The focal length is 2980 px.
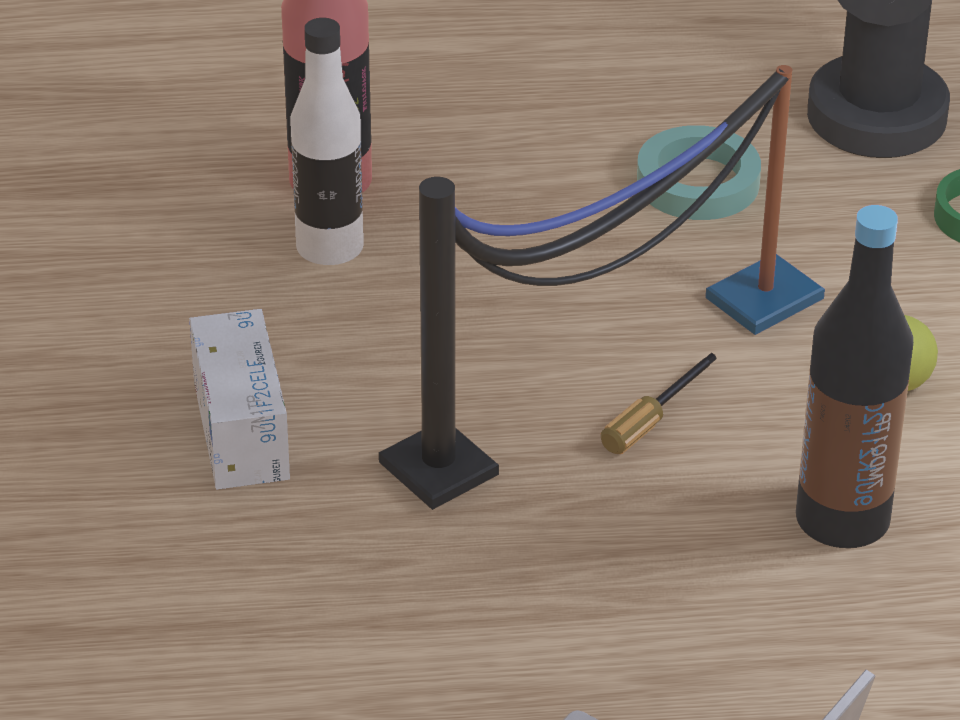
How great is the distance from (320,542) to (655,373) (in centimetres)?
34.4

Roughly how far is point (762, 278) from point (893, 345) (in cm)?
34.6

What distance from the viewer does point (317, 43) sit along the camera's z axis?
249.5 centimetres

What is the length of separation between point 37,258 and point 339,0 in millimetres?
354

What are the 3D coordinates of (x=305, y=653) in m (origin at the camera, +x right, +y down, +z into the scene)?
(-0.133, 0.223, 2.268)

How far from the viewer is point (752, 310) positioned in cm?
256.0

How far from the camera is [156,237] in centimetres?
265.8

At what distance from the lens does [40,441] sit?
245.0 centimetres

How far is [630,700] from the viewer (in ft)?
7.323

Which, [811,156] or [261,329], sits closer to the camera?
[261,329]

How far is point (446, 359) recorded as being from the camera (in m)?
2.333

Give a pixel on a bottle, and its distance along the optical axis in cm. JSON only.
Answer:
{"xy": [856, 397], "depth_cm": 225.6}

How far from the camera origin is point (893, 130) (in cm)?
273.1

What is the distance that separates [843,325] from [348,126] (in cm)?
52.3

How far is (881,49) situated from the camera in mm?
2705

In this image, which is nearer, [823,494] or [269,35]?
[823,494]

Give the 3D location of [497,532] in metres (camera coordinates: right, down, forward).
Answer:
(0.014, 0.137, 2.370)

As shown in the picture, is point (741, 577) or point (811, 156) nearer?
point (741, 577)
